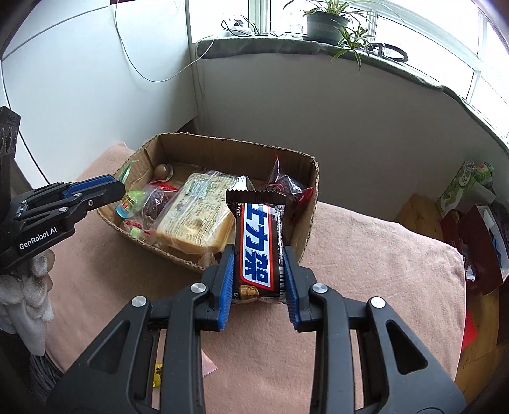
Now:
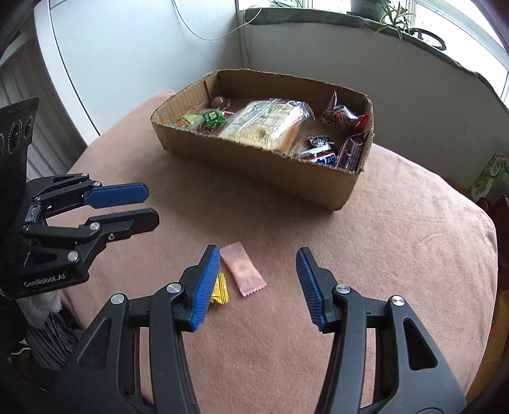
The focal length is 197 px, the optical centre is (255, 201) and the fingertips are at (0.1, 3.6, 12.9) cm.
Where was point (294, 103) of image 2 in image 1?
[233, 178]
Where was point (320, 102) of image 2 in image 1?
[263, 167]
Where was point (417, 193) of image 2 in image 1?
[370, 256]
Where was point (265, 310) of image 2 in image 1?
[219, 387]
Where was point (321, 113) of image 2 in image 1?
[262, 187]
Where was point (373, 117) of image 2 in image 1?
[317, 191]
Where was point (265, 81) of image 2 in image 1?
[205, 147]
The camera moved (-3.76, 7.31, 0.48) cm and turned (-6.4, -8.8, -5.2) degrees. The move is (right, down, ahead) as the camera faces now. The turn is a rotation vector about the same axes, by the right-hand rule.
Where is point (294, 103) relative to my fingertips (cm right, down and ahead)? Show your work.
In image 1: (233, 178)
Lens distortion: too large to triangulate
Depth by eye: about 22.5 cm
Right of the camera: about 4.9 cm
Down from the camera: about -12.6 cm
Offset = (right, down, depth) - fingertips = (4.9, -12.6, 22.5) - (0.1, 3.6, 12.9) = (4.8, -16.2, 9.6) cm
Between the fingers? no
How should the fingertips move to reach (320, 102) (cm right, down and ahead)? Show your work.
In image 1: (263, 167)
Lens distortion: too large to triangulate
Depth by eye: about 25.4 cm
Right of the camera: about 9.6 cm
Down from the camera: about -14.8 cm
Offset = (right, down, depth) - fingertips = (9.6, -14.8, 25.4) - (0.1, 3.6, 12.9) = (9.5, -18.4, 12.5) cm
Between the fingers? no
